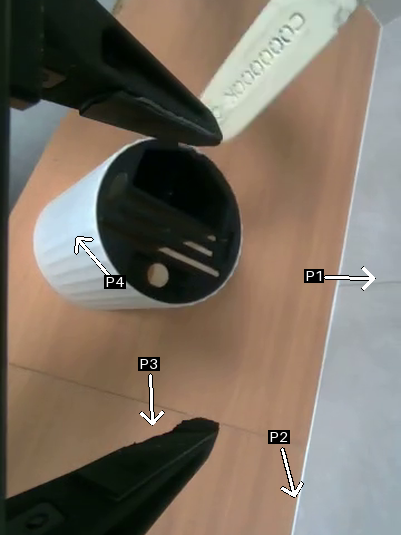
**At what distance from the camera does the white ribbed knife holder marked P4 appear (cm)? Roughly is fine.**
32

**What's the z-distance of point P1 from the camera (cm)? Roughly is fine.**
68

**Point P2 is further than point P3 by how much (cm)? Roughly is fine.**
12

